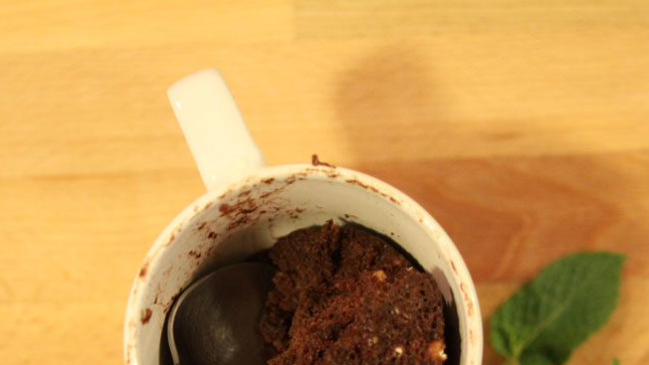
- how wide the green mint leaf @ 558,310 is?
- Around 2.5 cm, I'd say.
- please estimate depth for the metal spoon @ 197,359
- I'd say 26.6 cm.
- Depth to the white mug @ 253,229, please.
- 27.7 cm from the camera.
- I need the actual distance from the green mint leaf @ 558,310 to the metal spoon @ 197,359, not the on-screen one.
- Looks like 11.6 cm.
